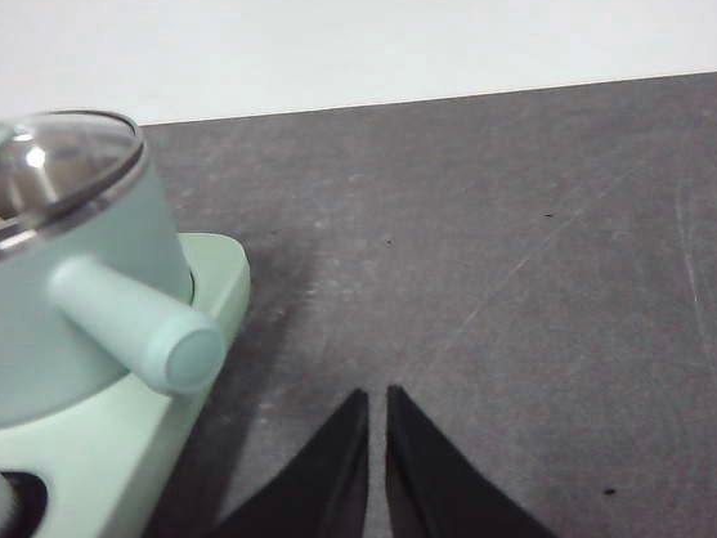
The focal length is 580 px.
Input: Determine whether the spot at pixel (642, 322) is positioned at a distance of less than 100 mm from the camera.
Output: no
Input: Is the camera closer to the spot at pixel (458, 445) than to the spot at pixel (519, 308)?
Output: yes
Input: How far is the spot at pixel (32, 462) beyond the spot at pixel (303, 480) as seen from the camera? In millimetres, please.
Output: 163
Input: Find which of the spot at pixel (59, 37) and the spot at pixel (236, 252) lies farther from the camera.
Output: spot at pixel (59, 37)
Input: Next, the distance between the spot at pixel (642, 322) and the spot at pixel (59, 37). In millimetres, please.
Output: 729
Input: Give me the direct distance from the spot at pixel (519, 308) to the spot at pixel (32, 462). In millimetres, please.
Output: 273
